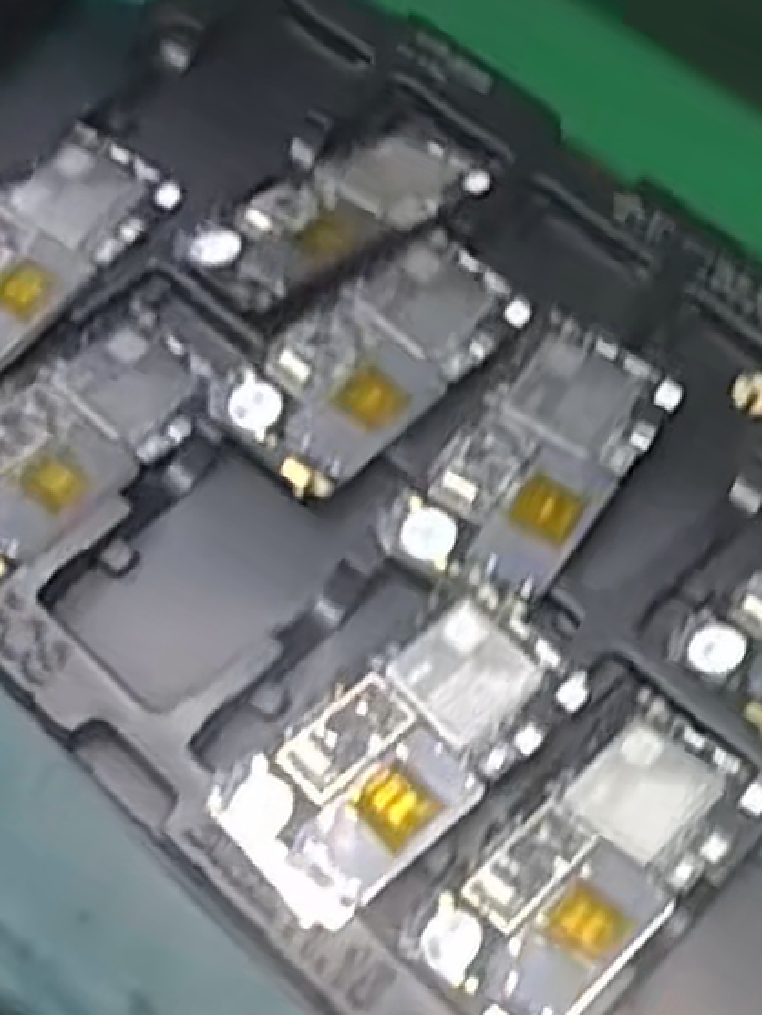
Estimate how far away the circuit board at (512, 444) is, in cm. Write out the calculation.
Endpoints: (615, 344), (446, 576)
Actual size: about 11.0 cm
Apparent size = sqrt((615 - 446)^2 + (576 - 344)^2) = 287 px
Focal length: about 1430 px
Distance = focal length * actual size / apparent size = 1430 * 11.0 / 287 = 54.8 cm
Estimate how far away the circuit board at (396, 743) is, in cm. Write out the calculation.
Endpoints: (258, 874), (530, 637)
Actual size: about 12.4 cm
Apparent size = sqrt((530 - 258)^2 + (874 - 637)^2) = 361 px
Distance = focal length * actual size / apparent size = 1430 * 12.4 / 361 = 49.1 cm
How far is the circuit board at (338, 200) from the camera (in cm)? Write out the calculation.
Endpoints: (209, 283), (465, 143)
Actual size: about 12.0 cm
Apparent size = sqrt((465 - 209)^2 + (283 - 143)^2) = 292 px
Distance = focal length * actual size / apparent size = 1430 * 12.0 / 292 = 58.8 cm
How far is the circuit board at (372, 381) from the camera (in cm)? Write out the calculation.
Endpoints: (258, 457), (480, 261)
Actual size: about 11.6 cm
Apparent size = sqrt((480 - 258)^2 + (457 - 261)^2) = 296 px
Distance = focal length * actual size / apparent size = 1430 * 11.6 / 296 = 56.0 cm
